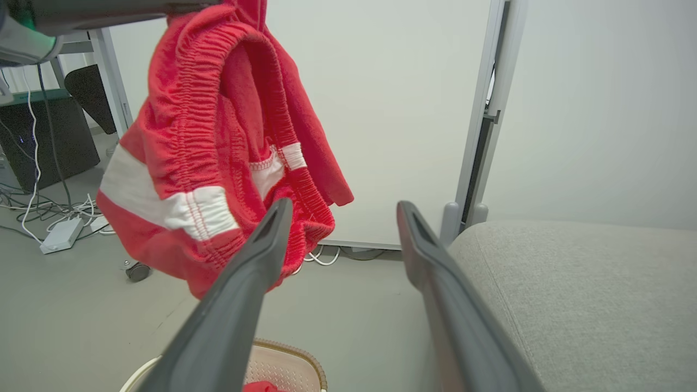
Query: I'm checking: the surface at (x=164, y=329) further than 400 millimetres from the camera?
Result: Yes.
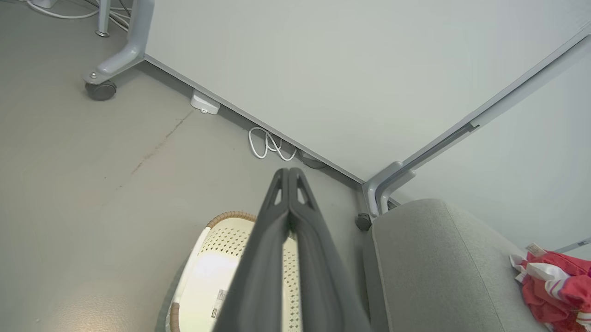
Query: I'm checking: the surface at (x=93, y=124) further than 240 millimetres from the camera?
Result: Yes.
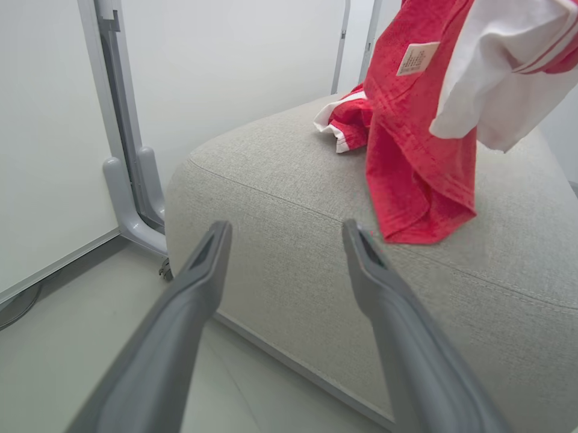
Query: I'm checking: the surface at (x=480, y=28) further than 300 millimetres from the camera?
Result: No.
